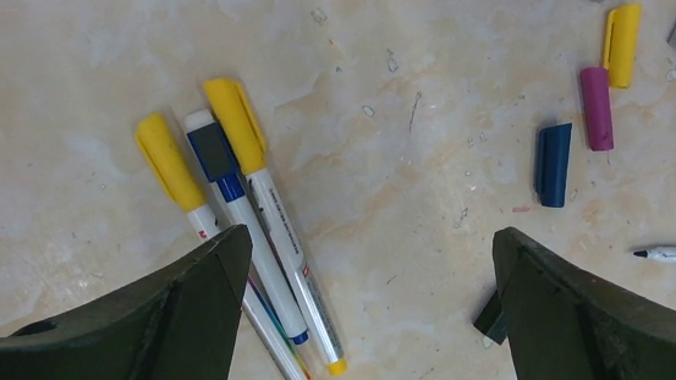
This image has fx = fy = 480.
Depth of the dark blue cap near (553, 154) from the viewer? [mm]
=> 231 millimetres
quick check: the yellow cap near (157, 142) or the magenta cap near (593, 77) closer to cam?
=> the yellow cap
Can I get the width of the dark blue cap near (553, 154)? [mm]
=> 15 millimetres
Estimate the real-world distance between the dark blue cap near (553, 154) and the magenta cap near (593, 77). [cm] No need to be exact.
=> 4 centimetres
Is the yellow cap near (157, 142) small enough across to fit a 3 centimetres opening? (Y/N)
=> Y
